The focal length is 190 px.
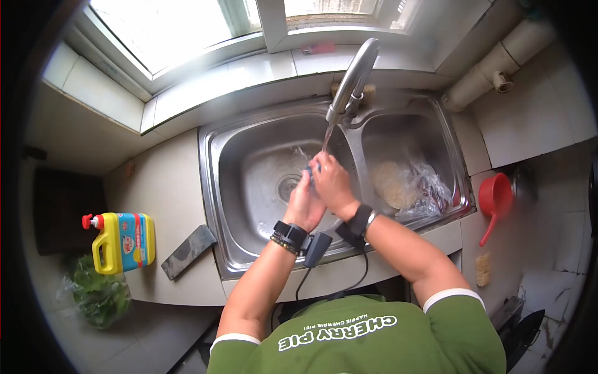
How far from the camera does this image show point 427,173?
49.8 centimetres

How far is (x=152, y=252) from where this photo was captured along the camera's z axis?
1.280 feet

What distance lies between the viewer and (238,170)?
0.58 meters

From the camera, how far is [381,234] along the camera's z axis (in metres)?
0.31

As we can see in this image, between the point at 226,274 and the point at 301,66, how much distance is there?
1.752ft

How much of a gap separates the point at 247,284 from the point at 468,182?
660mm

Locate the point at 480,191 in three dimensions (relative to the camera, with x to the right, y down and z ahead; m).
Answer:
(0.521, -0.009, 0.418)

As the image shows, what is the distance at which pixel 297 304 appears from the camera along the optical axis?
0.52m

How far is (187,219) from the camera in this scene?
1.426ft

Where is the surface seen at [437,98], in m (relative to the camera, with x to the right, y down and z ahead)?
(0.411, -0.313, 0.468)

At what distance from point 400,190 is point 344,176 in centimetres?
31.2

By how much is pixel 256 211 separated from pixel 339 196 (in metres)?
0.36

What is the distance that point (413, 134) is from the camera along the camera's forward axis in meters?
0.56

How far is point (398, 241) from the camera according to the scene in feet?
0.95

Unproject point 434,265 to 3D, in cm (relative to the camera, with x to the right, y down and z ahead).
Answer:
(19.2, 11.1, 24.0)

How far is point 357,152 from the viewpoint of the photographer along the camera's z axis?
1.555 feet
